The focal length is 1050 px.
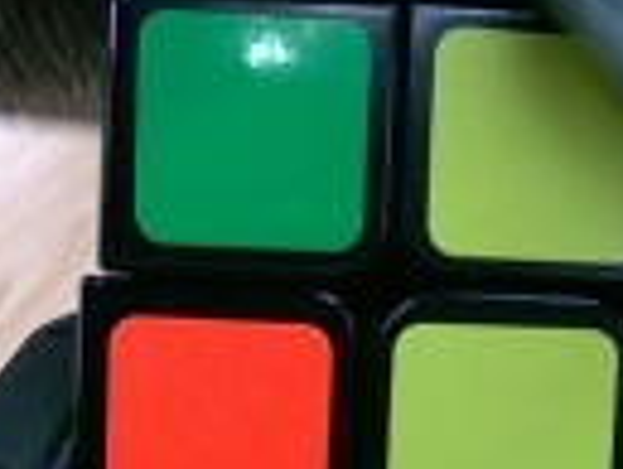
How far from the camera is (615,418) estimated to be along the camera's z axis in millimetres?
73

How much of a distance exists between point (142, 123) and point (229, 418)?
0.02 meters

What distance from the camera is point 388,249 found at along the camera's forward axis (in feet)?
0.24

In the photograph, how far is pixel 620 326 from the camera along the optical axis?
0.239 ft

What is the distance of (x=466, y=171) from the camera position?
0.243 ft

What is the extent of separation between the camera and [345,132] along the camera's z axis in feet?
0.24

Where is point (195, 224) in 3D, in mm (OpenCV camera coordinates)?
(-8, -1, 74)

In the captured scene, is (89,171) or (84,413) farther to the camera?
(89,171)

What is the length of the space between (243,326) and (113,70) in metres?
0.02

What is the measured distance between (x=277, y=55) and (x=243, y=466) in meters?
0.03

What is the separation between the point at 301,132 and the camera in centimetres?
7.4

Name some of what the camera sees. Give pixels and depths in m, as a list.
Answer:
- puzzle cube (495, 418): 0.073 m

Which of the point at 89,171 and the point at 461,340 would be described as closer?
the point at 461,340

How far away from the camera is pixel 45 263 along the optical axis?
325 millimetres

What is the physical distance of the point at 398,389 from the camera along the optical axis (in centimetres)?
7.4

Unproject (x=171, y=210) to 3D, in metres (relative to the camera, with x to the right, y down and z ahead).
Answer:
(-0.010, -0.002, 0.074)

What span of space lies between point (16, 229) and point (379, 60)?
0.942 ft

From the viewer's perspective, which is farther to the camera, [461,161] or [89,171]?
[89,171]
